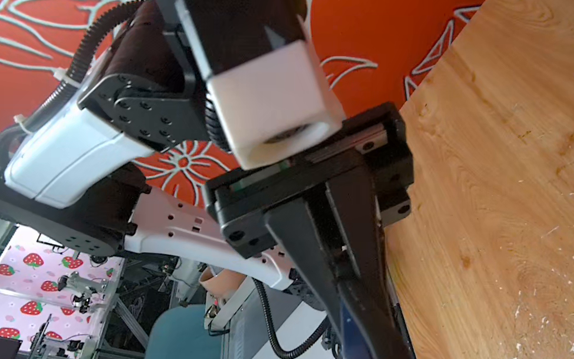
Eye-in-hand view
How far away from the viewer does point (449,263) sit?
0.469 metres.
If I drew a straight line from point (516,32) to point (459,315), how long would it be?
0.377 metres.
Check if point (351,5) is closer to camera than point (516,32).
No.
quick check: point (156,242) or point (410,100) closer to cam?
Point (156,242).
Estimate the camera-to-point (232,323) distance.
1.032 metres.
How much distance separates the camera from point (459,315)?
0.424 metres.
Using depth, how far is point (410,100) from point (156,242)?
0.477 metres.
